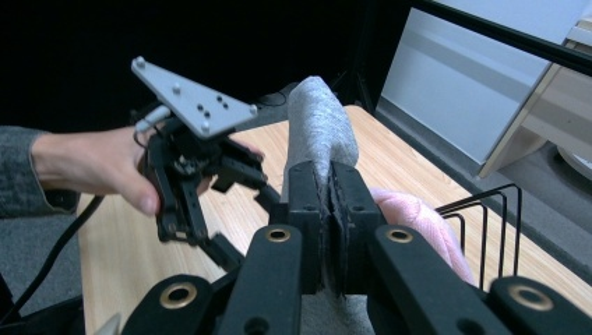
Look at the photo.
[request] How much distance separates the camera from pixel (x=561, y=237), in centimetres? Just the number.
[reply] 123.4
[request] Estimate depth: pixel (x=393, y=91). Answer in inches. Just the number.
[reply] 70.5
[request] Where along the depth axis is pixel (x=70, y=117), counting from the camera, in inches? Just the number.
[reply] 45.4
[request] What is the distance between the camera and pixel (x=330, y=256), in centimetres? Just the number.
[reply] 8.6
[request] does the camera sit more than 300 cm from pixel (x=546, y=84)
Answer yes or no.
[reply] No.
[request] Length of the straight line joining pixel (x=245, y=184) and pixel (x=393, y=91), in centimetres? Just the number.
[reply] 168.5
